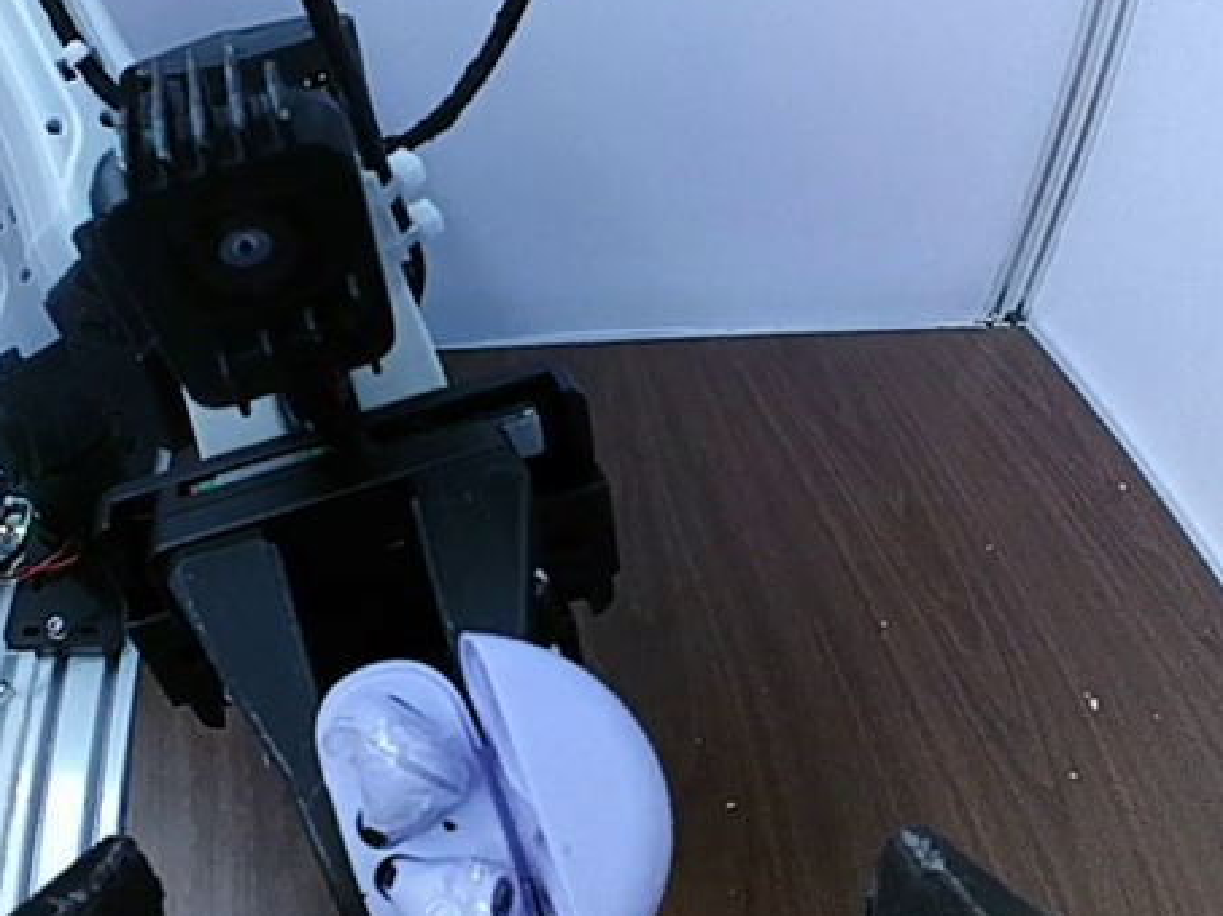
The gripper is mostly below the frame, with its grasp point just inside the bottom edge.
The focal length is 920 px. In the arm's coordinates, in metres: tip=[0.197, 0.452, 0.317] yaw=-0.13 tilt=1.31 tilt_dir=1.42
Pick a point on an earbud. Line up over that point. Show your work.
Earbud: pixel (416, 766)
Going straight down, the gripper lands at: (515, 912)
Gap right in the image ≈ -0.012 m
Gap up in the image ≈ 0.016 m
Image right, in the arm's axes = (cos(yaw), sin(yaw)) = (cos(-0.13), sin(-0.13)) = (0.992, -0.130)
Image up, in the arm's axes = (-sin(yaw), cos(yaw)) = (0.130, 0.992)
Move = gap right × image right + gap up × image up = -0.012 × (0.992, -0.130) + 0.016 × (0.130, 0.992) = (-0.010, 0.017) m
New position = tip + move = (0.197, 0.452) + (-0.010, 0.017) = (0.187, 0.469) m
Length of the move = √((-0.010)² + 0.017²) = 0.01972 m
Lined up before moving (within 0.02 m)? 0.01972 < 0.02, so yes
